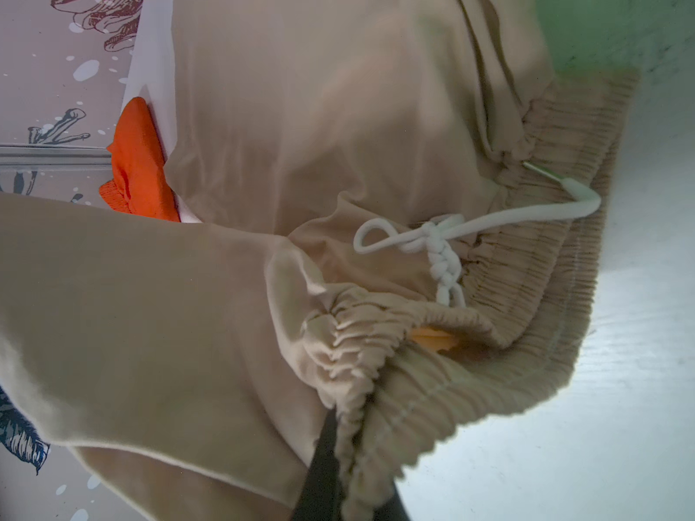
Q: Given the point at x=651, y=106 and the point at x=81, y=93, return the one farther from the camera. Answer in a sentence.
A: Of the point at x=651, y=106 and the point at x=81, y=93, the one farther from the camera is the point at x=81, y=93.
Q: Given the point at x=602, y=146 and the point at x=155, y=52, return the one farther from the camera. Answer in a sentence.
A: Of the point at x=602, y=146 and the point at x=155, y=52, the one farther from the camera is the point at x=155, y=52.
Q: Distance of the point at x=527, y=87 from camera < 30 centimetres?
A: yes
